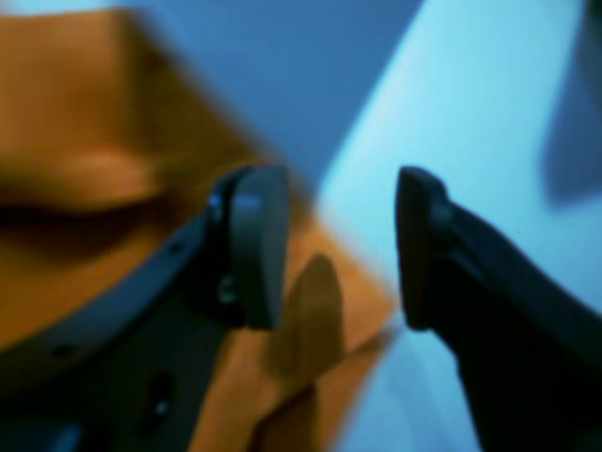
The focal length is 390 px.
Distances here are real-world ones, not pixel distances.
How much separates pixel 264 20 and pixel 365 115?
0.203ft

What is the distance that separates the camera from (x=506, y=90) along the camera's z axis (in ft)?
0.681

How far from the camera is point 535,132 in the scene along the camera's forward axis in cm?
21.2

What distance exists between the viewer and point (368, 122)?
18.4 centimetres

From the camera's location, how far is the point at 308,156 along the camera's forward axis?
176mm

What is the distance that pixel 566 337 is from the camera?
0.052 metres

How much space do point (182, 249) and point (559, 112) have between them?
236 millimetres

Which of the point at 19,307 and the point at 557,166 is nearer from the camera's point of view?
the point at 19,307

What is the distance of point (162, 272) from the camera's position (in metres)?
0.078

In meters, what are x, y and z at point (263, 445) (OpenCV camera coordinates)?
(-0.015, 0.092, 0.166)

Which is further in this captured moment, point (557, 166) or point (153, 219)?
point (557, 166)

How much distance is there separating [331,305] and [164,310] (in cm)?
11.2

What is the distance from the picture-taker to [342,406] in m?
0.176

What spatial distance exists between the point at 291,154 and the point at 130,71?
0.070m

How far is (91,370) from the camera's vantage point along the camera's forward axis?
56mm

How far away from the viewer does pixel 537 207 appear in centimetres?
20.9

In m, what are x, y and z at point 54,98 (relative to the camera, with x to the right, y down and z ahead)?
(-0.091, -0.047, 0.152)

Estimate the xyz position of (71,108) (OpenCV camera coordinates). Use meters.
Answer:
(-0.086, -0.045, 0.153)

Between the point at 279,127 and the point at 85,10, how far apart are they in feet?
0.276

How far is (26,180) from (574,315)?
0.164 m
